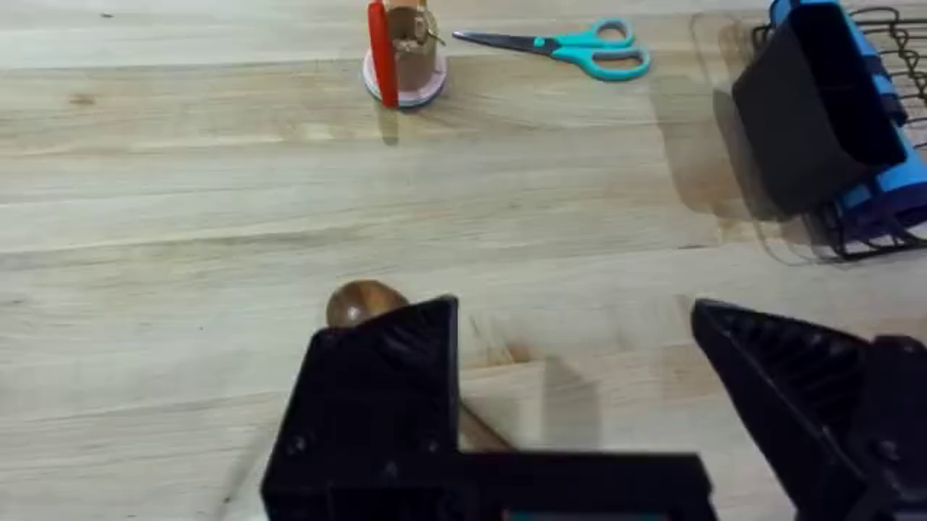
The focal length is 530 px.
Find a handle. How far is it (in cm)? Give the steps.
Position in the image: (581, 57)
Edges: (572, 63), (649, 65)
Apparent size = sqrt((649 - 572)^2 + (65 - 63)^2) = 77 px
Actual size ≈ 8.1 cm
Distance from the camera = focal length * actual size / apparent size = 530 * 8.1 / 77 = 55.8 cm
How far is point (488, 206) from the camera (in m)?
0.50
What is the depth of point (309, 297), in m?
0.46
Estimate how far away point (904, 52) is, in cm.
60.1
